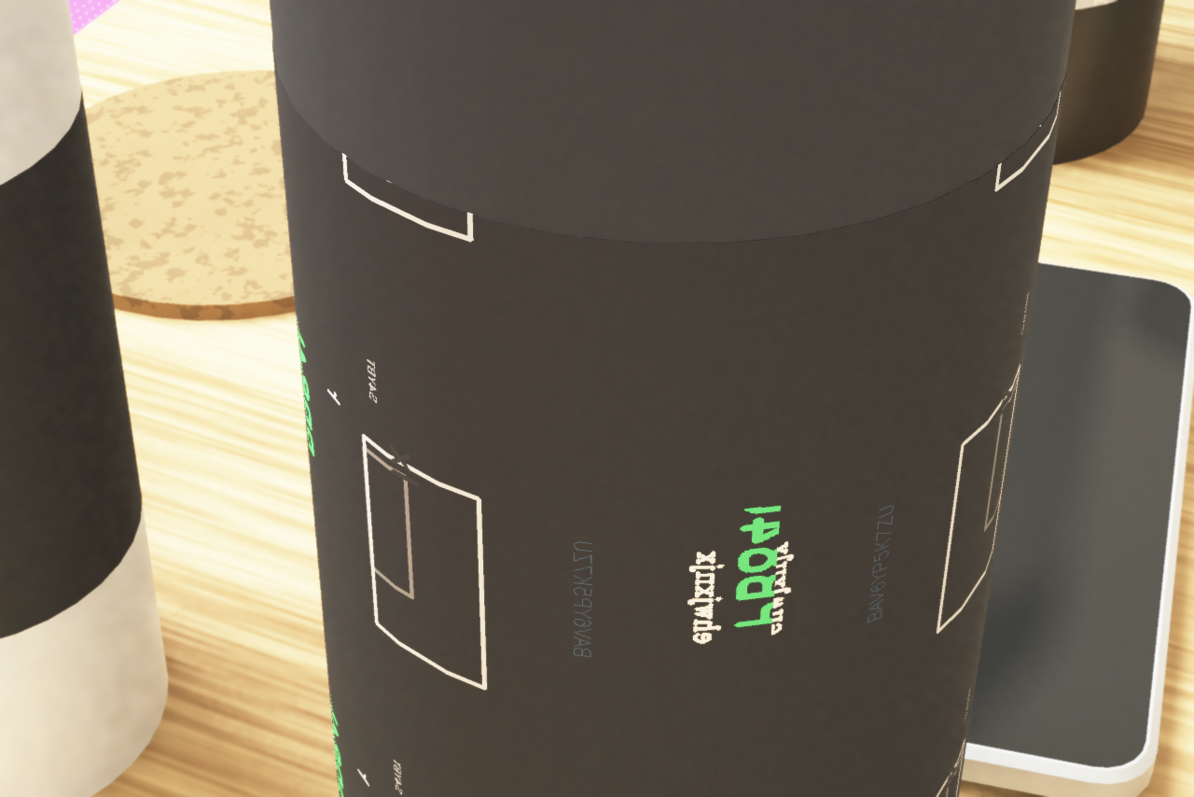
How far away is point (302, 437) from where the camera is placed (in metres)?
0.45

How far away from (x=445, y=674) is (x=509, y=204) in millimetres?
68

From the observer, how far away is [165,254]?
1.610 ft

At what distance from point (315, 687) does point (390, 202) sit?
0.18 meters

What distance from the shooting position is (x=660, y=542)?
9.69 inches

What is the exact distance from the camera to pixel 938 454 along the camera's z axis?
0.25 meters

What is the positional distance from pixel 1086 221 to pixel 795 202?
30.3cm

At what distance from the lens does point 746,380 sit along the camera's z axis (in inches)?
9.20

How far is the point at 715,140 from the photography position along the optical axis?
0.22 meters

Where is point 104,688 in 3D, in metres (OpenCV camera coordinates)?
(-0.078, 0.046, 0.365)

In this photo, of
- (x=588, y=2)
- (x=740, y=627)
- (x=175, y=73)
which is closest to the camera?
(x=588, y=2)

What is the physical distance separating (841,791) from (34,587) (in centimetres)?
13.2

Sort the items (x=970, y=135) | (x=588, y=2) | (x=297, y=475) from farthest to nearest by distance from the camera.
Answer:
(x=297, y=475) > (x=970, y=135) > (x=588, y=2)

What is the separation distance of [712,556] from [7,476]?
12.7 cm

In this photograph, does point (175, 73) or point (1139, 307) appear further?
point (175, 73)

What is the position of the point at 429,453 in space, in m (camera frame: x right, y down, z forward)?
(-0.018, 0.006, 0.249)

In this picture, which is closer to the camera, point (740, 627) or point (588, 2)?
point (588, 2)

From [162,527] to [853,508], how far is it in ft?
0.68

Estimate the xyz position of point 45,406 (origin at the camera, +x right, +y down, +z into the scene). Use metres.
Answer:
(-0.079, 0.001, 0.328)

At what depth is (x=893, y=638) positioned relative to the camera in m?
0.27

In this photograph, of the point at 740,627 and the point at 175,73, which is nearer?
the point at 740,627

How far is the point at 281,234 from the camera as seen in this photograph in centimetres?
49.7

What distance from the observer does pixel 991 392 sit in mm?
258
